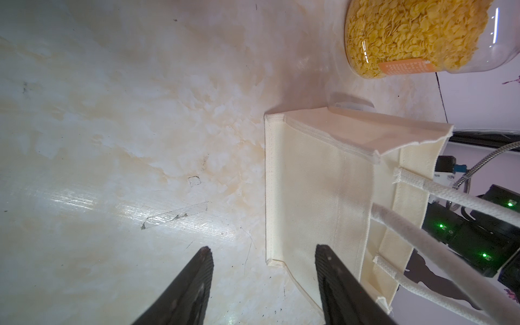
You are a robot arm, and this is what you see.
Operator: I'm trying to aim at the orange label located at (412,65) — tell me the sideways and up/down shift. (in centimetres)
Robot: right 20.3 cm / up 7.9 cm
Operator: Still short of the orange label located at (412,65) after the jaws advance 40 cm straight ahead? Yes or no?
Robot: no
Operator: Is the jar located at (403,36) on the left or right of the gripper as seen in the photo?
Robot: right
